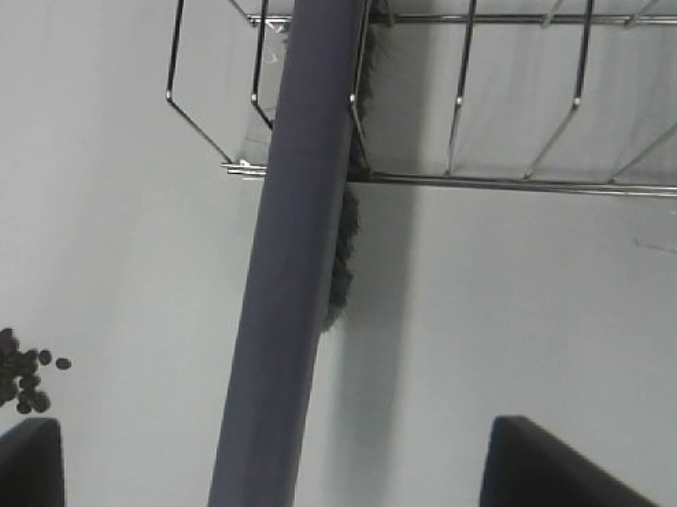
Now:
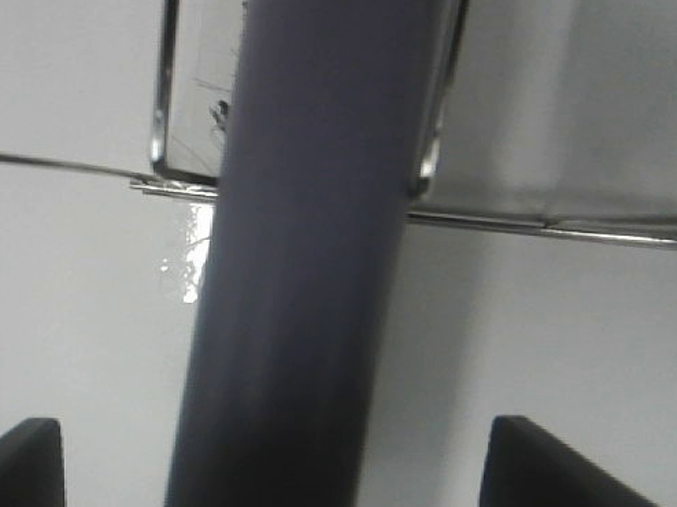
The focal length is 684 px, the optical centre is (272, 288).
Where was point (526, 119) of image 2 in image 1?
[435, 125]
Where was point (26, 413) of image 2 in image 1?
[153, 307]
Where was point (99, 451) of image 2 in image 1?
[195, 329]
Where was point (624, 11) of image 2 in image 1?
[480, 69]
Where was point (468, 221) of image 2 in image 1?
[407, 180]
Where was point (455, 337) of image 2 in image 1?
[403, 247]
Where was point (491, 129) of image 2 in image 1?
[416, 131]
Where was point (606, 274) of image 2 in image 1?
[483, 206]
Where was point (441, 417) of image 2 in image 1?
[397, 294]
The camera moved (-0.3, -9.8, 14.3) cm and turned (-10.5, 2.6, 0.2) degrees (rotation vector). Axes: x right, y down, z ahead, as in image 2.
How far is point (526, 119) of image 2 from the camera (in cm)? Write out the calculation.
Same point in image 1: (435, 125)
Lens distortion: small
Without the rotation = (435, 125) rotated by (10.5, -2.6, -0.2) degrees = (411, -13)
Parallax in y = -13 − 119 = -132 px
Pixels from centre = -13 − 288 = -301 px
Depth = (focal length × move down − pixels from centre × move ahead) ÷ parallax = (684 × (-9.8) − (-301) × 14.3) ÷ (-132) = (-6703.2 − (-4304.3)) ÷ (-132) = -2398.9 ÷ (-132) = 18.2 cm
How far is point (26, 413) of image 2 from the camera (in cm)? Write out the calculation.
Same point in image 1: (153, 307)
Lens distortion: small
Without the rotation = (153, 307) rotated by (10.5, -2.6, -0.2) degrees = (119, 181)
Parallax in y = 181 − 413 = -232 px
Pixels from centre = 181 − 288 = -107 px
Depth = (focal length × move down − pixels from centre × move ahead) ÷ parallax = (684 × (-9.8) − (-107) × 14.3) ÷ (-232) = (-6703.2 − (-1530.1)) ÷ (-232) = -5173.1 ÷ (-232) = 22.3 cm
